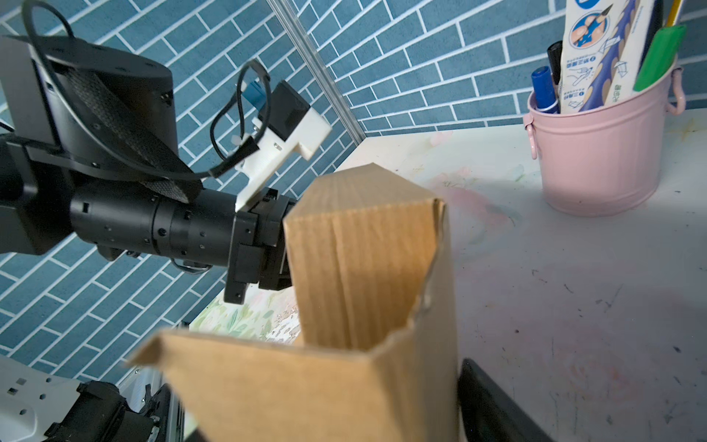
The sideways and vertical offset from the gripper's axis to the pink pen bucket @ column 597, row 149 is 21.0cm to the right and 5.0cm up.
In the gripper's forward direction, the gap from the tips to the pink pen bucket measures 16.0cm.
